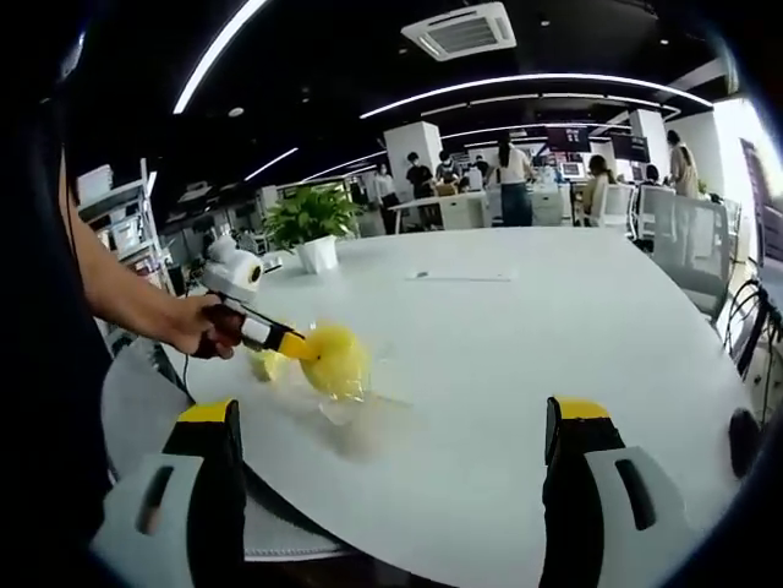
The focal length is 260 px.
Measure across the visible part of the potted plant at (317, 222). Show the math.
True span: about 29.4 cm
Endpoints: (289, 251), (344, 196)
Apparent span = sqrt((344 - 289)^2 + (251 - 196)^2) = 78 px
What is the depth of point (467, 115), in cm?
454.1
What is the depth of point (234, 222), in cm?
491.6
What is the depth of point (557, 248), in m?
0.704
